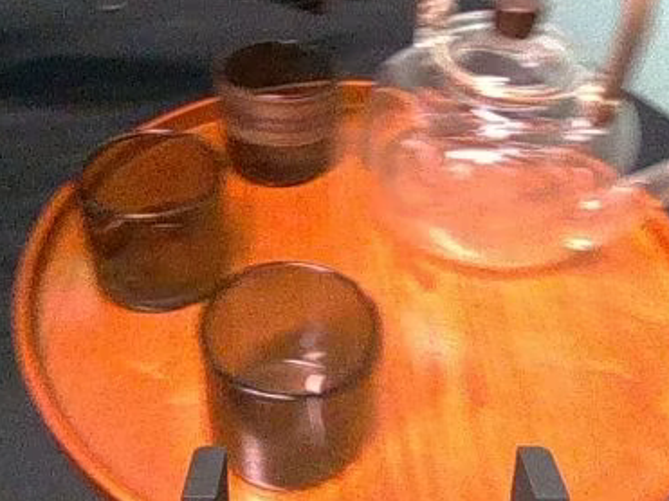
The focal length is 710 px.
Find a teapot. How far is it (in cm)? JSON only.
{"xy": [500, 145], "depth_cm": 33.1}
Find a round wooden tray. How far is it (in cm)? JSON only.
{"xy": [592, 361], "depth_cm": 32.7}
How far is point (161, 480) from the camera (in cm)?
26.7
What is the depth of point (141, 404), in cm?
29.3
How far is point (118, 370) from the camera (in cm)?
30.5
